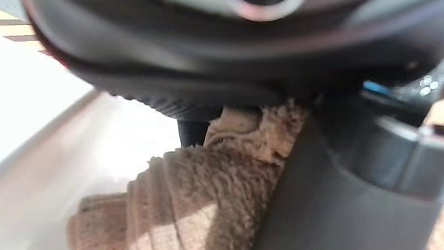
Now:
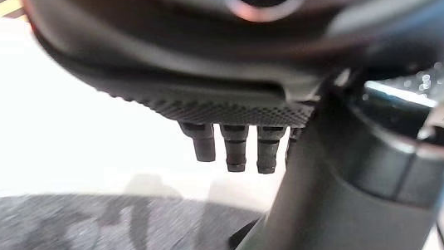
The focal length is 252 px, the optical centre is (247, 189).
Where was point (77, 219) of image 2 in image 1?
out of view
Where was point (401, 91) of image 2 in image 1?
moved
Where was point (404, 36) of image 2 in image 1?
on the gripper
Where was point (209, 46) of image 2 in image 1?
on the gripper
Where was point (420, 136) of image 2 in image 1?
on the gripper
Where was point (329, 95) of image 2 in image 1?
on the gripper
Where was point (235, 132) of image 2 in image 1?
moved
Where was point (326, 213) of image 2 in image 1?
on the gripper
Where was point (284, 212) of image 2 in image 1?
moved
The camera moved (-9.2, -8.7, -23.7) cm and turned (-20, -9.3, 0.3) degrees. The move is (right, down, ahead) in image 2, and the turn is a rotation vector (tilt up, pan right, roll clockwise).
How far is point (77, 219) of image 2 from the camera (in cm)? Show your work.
In image 1: out of view, so can't triangulate
Depth by eye ≈ 53.6 cm
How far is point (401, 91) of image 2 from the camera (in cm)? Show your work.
In image 1: it moved, so can't triangulate
Depth by eye ≈ 5.5 cm
